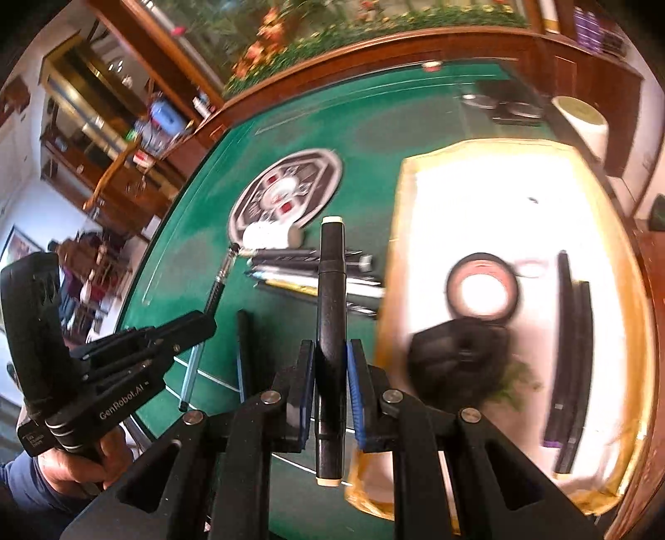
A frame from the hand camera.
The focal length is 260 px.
Where along the depth axis is the thick black marker at column 331, row 291, counting from the camera? Answer in a sentence. If it isn't there, say "None".
In camera coordinates, the thick black marker at column 331, row 291 has a depth of 129 millimetres.
Give the 3D distance separating the tape roll at column 482, row 287 and point column 501, row 266. Answer in a sentence. If it isn't there, say "None".
Taking depth into account, the tape roll at column 482, row 287 and point column 501, row 266 are 22 millimetres apart.
Point to the yellow tray, then give the depth in millimeters. If it isn't there, say "None".
column 399, row 216, 198 millimetres
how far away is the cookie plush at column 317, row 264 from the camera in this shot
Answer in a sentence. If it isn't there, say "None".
None
